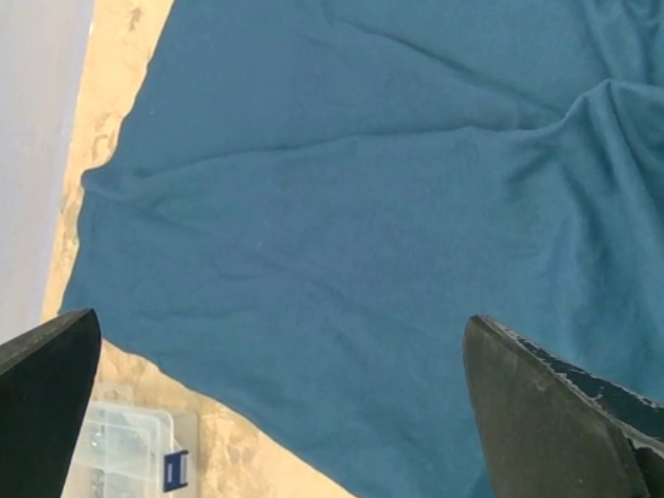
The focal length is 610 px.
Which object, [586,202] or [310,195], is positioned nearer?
[586,202]

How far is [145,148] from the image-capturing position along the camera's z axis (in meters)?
0.546

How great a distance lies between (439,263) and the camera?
1.285 feet

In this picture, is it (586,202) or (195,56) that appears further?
(195,56)

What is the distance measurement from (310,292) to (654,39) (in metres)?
0.265

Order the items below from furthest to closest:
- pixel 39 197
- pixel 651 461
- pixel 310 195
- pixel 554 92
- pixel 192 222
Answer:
pixel 39 197
pixel 192 222
pixel 310 195
pixel 554 92
pixel 651 461

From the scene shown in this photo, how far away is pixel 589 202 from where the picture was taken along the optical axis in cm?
31.9

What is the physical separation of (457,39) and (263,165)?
17.0 cm

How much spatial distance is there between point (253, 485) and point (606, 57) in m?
0.372

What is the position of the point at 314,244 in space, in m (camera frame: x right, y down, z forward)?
(-0.013, -0.003, 0.443)

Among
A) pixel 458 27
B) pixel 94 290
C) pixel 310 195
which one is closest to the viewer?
pixel 458 27

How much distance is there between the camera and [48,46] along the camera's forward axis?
0.591m

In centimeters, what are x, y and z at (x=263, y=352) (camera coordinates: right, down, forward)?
(-5.2, 7.7, 46.0)

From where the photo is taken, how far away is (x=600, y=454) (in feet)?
0.268

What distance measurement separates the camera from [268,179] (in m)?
0.465

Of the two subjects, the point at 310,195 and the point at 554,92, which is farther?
the point at 310,195

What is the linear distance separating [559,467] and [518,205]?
0.849 ft

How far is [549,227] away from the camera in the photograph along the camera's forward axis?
0.335 m

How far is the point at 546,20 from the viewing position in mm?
365

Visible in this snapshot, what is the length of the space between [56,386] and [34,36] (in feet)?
1.849

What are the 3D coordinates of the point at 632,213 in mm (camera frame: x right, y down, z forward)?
(145, -17, 299)

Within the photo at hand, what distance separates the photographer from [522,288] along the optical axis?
0.360 metres

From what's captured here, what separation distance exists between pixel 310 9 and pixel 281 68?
0.162 feet
